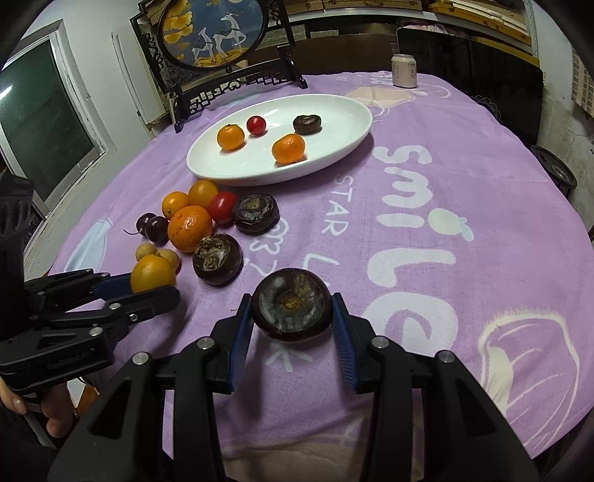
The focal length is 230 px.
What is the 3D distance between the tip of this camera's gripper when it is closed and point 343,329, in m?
0.044

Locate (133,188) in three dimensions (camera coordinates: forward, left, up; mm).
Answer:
(339, 299, 101)

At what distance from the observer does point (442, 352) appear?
6.5 centimetres

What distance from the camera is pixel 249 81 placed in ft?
1.762

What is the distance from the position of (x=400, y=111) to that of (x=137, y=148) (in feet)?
5.002

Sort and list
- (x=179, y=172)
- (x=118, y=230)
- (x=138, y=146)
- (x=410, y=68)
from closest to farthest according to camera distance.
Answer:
(x=118, y=230)
(x=179, y=172)
(x=410, y=68)
(x=138, y=146)

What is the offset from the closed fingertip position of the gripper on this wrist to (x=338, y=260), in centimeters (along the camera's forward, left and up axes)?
(3.4, -3.1, 2.3)

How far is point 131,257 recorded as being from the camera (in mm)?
218

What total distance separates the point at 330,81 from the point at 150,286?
0.656 meters

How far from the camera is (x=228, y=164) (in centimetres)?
28.3

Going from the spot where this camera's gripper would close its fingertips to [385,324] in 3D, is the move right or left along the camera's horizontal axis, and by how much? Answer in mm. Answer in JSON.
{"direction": "right", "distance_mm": 54}

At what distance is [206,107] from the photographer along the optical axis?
56.4 cm

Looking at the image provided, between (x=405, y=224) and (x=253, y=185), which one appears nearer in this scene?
(x=405, y=224)

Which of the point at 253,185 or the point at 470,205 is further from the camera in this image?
the point at 253,185

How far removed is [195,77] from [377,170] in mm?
1640

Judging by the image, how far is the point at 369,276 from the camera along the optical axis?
0.150 m

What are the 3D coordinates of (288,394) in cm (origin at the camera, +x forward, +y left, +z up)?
(10.7, 0.3, -8.5)

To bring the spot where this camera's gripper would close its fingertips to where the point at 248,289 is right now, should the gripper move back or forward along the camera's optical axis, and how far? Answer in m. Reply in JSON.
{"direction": "forward", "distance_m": 0.035}

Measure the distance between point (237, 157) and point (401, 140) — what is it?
0.720 ft

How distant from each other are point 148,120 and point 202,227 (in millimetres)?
1573

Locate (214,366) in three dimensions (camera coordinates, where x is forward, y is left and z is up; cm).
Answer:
(6.8, 2.8, -4.4)

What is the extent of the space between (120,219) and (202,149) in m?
0.167

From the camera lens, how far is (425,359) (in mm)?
68

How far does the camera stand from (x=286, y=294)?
11.1 cm

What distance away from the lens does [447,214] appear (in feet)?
0.535

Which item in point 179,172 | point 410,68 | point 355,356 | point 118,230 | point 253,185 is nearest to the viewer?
point 355,356

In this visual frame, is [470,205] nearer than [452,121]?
Yes
